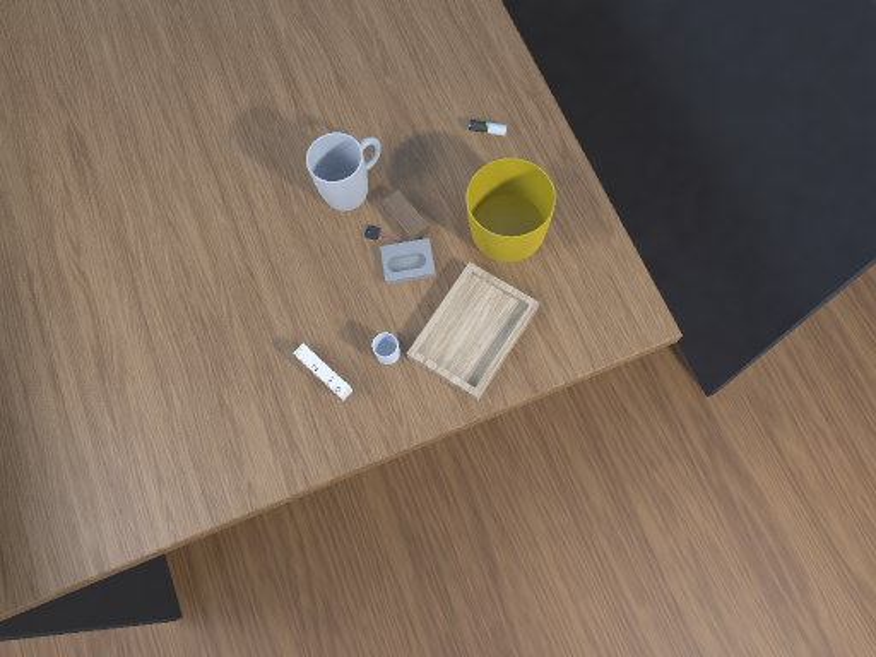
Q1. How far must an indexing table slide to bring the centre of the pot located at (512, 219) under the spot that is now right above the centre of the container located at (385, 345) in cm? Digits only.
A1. 22.5

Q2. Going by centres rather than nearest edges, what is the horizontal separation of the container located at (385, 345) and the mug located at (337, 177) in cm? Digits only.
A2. 23.3

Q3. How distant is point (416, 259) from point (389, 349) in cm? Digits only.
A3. 12.5

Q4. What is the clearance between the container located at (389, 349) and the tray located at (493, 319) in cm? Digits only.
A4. 1.0

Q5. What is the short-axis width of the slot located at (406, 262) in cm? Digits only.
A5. 2.1

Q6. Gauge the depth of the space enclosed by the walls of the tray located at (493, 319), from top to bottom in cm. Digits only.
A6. 1.1

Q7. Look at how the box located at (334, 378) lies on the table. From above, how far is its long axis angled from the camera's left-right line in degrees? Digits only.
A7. 43

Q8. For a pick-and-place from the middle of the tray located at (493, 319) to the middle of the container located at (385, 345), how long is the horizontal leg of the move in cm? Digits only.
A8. 10.8

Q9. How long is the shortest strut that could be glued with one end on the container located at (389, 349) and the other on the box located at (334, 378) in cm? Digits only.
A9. 4.8

